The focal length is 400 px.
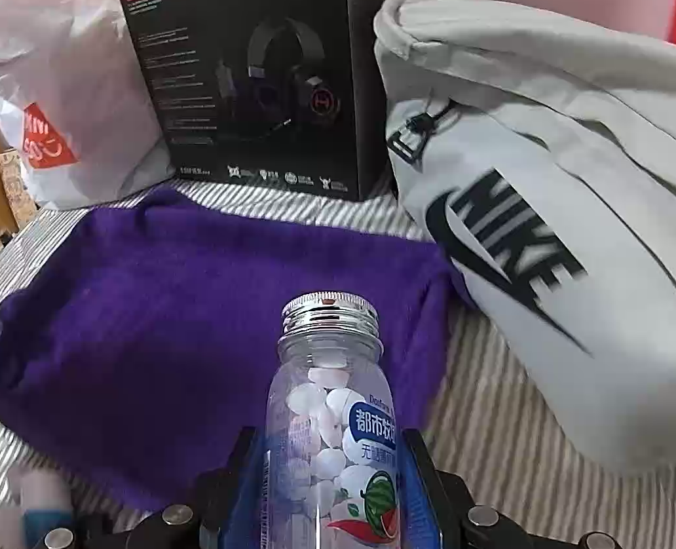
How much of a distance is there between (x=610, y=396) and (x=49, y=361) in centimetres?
37.9

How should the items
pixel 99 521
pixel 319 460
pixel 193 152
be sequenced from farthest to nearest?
pixel 193 152
pixel 99 521
pixel 319 460

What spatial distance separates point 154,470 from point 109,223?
0.762 feet

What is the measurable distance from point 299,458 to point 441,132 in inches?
9.20

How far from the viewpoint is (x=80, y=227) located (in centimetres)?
32.7

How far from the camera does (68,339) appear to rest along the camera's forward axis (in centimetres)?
27.2

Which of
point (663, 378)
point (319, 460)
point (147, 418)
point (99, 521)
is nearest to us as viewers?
point (319, 460)

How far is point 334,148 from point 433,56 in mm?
137

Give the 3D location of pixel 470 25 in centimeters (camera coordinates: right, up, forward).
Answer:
(7.1, 14.0, 18.2)

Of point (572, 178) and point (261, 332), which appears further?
point (261, 332)

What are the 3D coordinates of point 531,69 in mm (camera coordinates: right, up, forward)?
(106, 119, 186)

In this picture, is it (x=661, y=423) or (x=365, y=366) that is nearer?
(x=365, y=366)

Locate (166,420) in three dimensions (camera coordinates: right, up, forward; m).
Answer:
(-0.108, -0.088, 0.222)

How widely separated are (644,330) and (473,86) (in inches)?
6.72

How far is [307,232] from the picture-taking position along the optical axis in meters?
0.28

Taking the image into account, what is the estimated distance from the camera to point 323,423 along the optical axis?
0.09 m

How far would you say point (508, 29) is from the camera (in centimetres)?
17.1

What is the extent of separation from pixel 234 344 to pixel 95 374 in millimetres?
111

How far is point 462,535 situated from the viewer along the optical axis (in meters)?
0.07

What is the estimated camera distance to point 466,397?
22.5cm

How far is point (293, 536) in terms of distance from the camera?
0.08m

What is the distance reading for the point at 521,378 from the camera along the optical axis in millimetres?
230

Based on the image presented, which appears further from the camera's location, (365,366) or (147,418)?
(147,418)
